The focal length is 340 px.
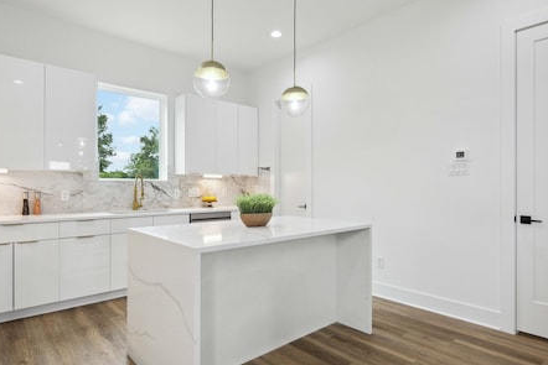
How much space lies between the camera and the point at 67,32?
365cm

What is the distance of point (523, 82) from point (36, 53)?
4.52m

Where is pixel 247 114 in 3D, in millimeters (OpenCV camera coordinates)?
(-407, -1012, 5050)

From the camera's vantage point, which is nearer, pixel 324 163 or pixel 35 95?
pixel 35 95

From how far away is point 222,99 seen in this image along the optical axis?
5.09 meters

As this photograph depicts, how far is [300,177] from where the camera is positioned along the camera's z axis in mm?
4541

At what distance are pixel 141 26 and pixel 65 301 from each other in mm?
2994

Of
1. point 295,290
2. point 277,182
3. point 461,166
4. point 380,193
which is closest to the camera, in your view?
point 295,290

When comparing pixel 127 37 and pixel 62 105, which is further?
pixel 127 37

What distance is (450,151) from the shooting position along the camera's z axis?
3128 mm

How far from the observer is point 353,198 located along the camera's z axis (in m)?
3.88

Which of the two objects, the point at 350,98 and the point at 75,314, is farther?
the point at 350,98

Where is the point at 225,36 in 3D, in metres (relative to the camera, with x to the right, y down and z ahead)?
(-0.60, -1.76, 4.09)

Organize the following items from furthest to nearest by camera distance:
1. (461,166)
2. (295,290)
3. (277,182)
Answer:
(277,182) → (461,166) → (295,290)

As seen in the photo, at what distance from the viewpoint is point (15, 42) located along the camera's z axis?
3316 mm

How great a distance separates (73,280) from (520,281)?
12.7 feet

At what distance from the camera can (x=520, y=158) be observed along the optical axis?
2.76m

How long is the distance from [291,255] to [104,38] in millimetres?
3388

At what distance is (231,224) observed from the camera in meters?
2.61

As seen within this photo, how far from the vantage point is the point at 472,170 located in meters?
2.98

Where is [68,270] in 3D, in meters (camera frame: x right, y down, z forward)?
(-1.94, 0.83, 3.06)

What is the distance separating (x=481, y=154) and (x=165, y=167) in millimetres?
3563

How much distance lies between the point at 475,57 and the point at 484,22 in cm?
28
